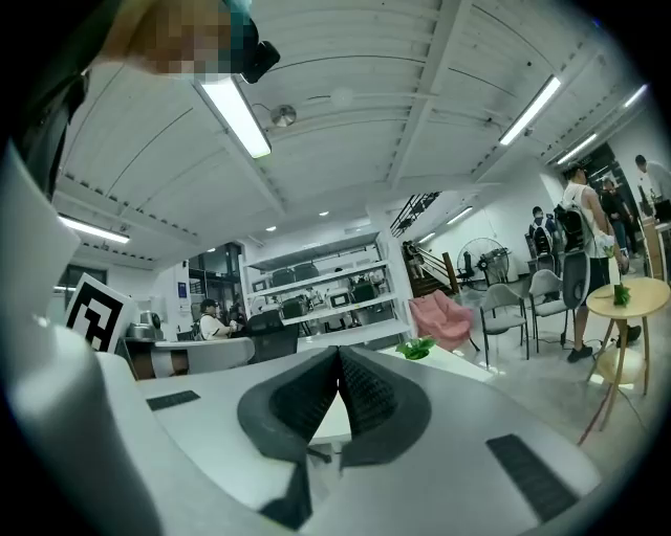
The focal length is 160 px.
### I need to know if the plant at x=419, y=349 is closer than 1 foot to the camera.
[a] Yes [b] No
b

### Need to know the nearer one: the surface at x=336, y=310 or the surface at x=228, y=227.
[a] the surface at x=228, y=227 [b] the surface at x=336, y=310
b

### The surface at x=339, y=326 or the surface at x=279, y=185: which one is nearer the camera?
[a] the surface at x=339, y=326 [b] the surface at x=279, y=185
b

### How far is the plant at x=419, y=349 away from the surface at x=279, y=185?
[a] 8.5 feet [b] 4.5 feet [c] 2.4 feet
a

